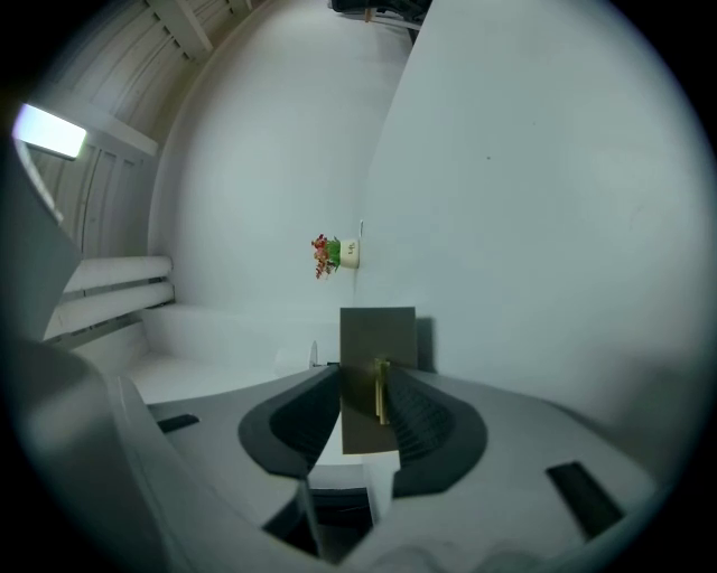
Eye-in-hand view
What distance is the spot at pixel (x=416, y=219) from the camera at?
=> approximately 164 millimeters
Camera-wise, the spot at pixel (x=468, y=349) or the spot at pixel (x=315, y=332), which is closer?
=> the spot at pixel (x=468, y=349)
Find the depth of the spot at pixel (x=223, y=204).
=> approximately 1032 millimeters
The spot at pixel (x=239, y=364) is how far from the camera?
=> approximately 1000 millimeters
